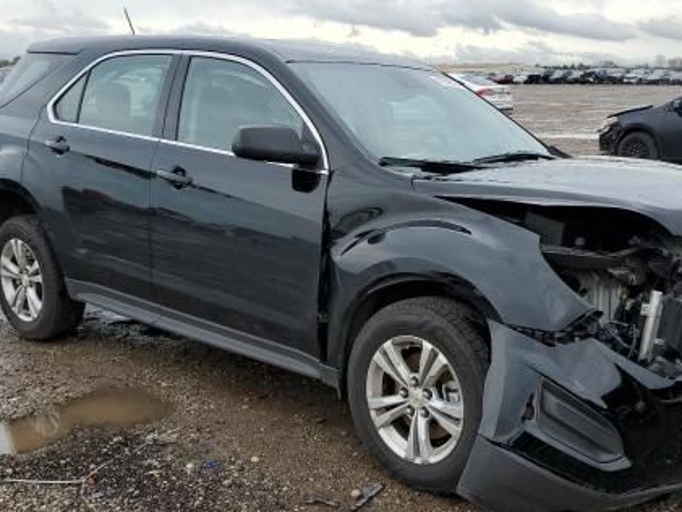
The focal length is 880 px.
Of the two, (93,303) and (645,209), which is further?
(93,303)

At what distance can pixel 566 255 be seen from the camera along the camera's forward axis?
331 centimetres

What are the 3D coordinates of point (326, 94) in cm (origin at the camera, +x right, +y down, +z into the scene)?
(-7, -76, 419)

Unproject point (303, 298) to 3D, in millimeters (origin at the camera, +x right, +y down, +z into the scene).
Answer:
(-166, 194, 3967)

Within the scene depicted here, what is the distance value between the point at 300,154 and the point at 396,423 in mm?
1243

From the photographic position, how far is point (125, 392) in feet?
15.9

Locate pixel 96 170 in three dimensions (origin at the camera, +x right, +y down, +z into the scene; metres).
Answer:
(-1.34, -0.46, 4.95)

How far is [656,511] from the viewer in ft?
11.3

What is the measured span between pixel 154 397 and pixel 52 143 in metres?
1.64

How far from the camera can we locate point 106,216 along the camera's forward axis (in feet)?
16.1

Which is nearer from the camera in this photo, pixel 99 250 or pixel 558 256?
pixel 558 256

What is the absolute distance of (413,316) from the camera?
11.4 ft

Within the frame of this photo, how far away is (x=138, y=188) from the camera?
4700mm

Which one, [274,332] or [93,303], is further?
[93,303]

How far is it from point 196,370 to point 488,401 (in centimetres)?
243

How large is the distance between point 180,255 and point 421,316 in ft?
5.12

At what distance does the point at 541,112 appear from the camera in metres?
31.1

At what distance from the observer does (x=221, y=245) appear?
4282mm

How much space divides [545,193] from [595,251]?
302 millimetres

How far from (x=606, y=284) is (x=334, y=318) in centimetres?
118

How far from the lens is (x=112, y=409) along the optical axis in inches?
183

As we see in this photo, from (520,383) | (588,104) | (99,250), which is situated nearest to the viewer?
(520,383)

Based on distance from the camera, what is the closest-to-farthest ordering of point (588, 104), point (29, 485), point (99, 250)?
point (29, 485) → point (99, 250) → point (588, 104)
